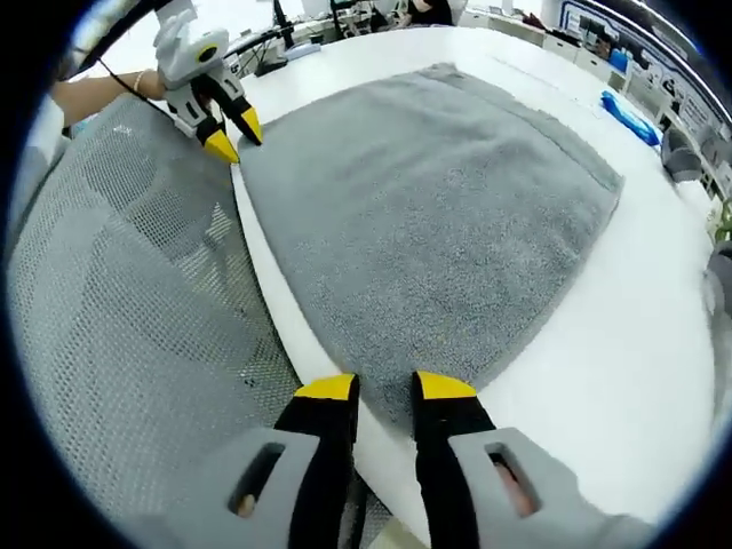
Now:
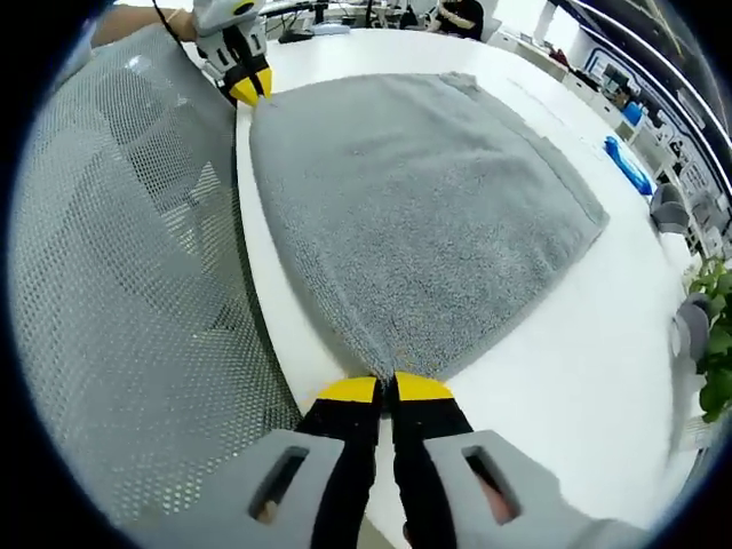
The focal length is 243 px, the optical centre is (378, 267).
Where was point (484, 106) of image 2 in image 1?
[471, 92]
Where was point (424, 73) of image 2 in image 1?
[403, 73]
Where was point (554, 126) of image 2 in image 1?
[545, 95]
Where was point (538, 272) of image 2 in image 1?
[560, 261]
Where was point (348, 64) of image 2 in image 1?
[326, 82]
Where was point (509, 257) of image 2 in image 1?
[527, 253]
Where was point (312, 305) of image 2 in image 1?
[333, 339]
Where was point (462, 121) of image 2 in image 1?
[451, 114]
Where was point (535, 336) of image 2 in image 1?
[566, 328]
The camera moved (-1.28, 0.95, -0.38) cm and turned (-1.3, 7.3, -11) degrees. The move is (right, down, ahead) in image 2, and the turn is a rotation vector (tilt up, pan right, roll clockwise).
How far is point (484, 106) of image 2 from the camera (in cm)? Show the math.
Same point in image 1: (471, 92)
Lens distortion: too large to triangulate
Estimated depth ≈ 26.4 cm
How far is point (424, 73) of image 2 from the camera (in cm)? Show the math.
Same point in image 1: (403, 73)
Lens distortion: too large to triangulate
Estimated depth ≈ 29.9 cm
